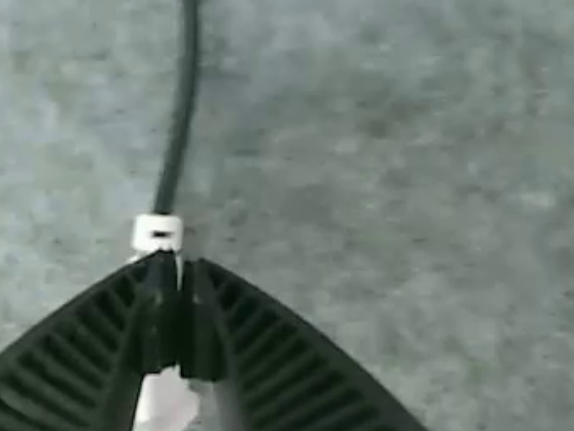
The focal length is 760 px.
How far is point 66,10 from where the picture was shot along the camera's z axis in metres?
0.134

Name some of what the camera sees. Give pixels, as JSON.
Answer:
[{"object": "small white two-prong plug", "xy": [159, 237]}]

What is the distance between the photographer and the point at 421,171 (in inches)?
5.94

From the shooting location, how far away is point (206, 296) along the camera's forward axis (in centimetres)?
11.6

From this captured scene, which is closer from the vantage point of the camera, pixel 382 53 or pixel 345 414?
pixel 345 414

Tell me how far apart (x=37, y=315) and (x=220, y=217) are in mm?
39

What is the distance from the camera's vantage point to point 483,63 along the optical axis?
5.87 inches

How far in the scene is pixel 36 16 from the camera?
0.134 meters

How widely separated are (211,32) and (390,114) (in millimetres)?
38

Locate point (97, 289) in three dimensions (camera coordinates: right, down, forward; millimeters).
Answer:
(-28, 11, 112)

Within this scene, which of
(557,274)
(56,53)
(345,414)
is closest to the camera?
(345,414)

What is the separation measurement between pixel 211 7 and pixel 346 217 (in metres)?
0.048

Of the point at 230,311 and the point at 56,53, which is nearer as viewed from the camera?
the point at 230,311

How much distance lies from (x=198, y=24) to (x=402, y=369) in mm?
78

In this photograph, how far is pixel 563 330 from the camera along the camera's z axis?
0.533 feet

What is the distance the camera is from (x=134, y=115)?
0.458 feet

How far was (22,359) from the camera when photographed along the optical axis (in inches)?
3.86

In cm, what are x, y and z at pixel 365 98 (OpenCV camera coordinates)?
(1.5, -2.2, 14.6)
